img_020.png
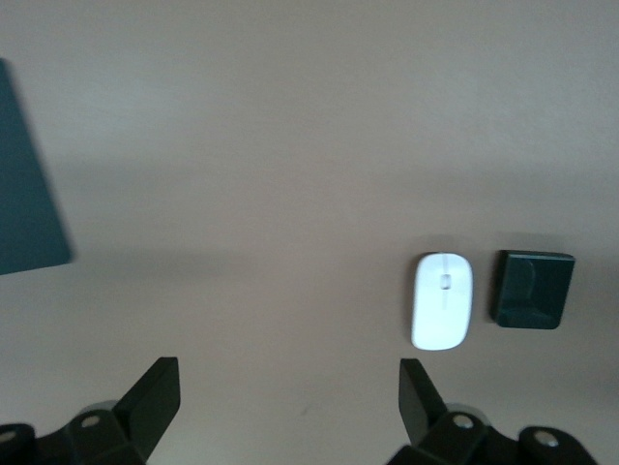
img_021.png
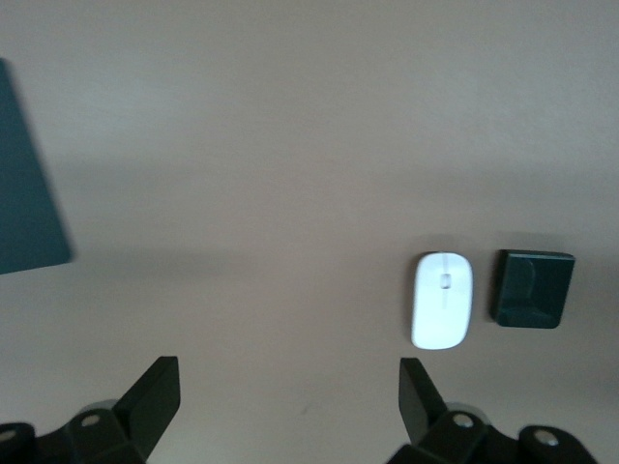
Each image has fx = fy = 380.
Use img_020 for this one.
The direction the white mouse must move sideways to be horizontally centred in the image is left.
